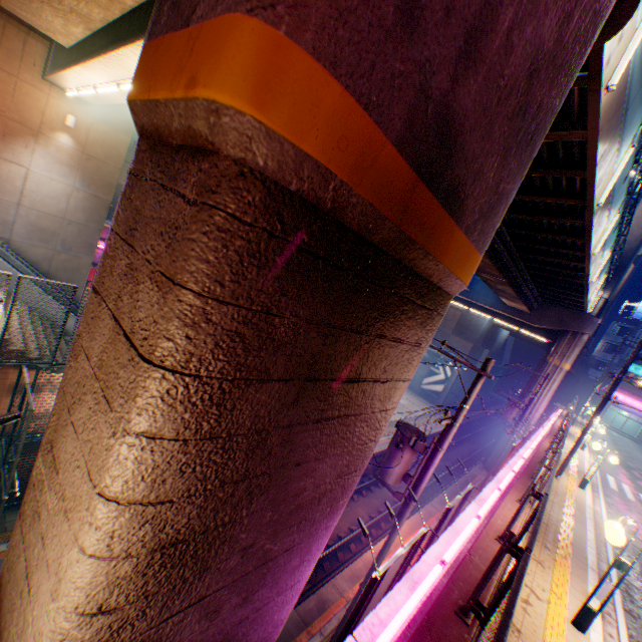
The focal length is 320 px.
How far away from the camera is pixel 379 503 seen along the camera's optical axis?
1953 cm

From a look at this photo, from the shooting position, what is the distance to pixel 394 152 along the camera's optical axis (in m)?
1.79

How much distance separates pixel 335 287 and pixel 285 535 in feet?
8.25

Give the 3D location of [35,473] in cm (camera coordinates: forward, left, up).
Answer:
(245, 217, -117)

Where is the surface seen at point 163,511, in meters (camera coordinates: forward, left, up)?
(1.84, 0.91, -1.09)

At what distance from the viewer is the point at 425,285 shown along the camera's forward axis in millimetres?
2867

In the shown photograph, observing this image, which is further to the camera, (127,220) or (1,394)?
(1,394)

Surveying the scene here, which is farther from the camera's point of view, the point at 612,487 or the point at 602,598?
the point at 612,487

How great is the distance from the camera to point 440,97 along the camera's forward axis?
1863mm

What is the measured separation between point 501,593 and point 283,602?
8.59ft

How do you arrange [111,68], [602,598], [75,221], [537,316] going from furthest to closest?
[537,316]
[75,221]
[111,68]
[602,598]

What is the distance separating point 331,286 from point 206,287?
0.78m

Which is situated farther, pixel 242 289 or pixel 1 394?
pixel 1 394

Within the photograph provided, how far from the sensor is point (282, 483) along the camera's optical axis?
8.54 feet

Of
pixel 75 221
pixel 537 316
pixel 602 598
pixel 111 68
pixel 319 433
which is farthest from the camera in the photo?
pixel 537 316

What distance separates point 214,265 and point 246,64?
80cm

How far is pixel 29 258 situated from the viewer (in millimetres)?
14172

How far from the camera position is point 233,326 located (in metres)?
1.64

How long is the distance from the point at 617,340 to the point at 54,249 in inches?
2616

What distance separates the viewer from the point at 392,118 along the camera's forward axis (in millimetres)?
1677

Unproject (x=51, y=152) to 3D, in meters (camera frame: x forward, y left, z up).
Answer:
(13.27, 11.13, 6.94)

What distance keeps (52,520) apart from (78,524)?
1.60ft

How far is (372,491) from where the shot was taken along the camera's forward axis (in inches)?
800
